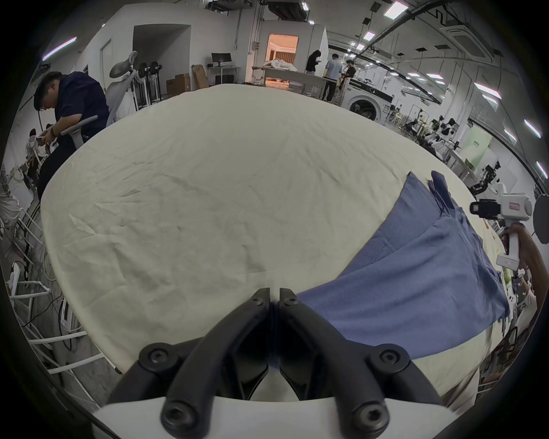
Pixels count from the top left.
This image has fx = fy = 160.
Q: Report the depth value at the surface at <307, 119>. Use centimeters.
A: roughly 39.7cm
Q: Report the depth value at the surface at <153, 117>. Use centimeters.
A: roughly 31.2cm
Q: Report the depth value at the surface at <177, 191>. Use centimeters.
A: roughly 16.2cm
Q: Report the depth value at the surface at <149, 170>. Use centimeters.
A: roughly 17.7cm
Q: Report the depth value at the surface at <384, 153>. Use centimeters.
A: roughly 36.0cm
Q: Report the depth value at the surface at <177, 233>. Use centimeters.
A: roughly 13.2cm
